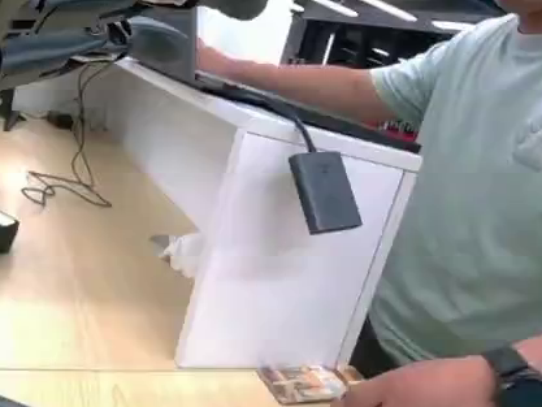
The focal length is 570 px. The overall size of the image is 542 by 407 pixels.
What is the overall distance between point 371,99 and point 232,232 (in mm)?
484

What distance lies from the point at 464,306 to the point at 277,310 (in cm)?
30.2

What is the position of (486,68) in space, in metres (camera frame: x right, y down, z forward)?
(0.280, -0.176, 0.751)

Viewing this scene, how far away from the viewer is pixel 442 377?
443 mm

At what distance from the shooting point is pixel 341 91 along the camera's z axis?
36.14 inches

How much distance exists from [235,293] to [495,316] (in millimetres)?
368

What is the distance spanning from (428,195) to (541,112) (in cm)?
18.5

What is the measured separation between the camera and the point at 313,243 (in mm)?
550

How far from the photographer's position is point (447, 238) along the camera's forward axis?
75.3cm

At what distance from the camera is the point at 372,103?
90.6cm

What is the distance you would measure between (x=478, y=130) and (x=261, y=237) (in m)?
0.366

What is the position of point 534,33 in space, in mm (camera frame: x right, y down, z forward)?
(320, -207, 704)

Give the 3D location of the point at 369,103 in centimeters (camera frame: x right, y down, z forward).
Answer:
(15.5, -15.8, 90.7)

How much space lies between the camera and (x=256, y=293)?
537 millimetres

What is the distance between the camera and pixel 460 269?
736 mm

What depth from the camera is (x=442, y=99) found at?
2.663ft

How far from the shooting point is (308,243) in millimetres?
547
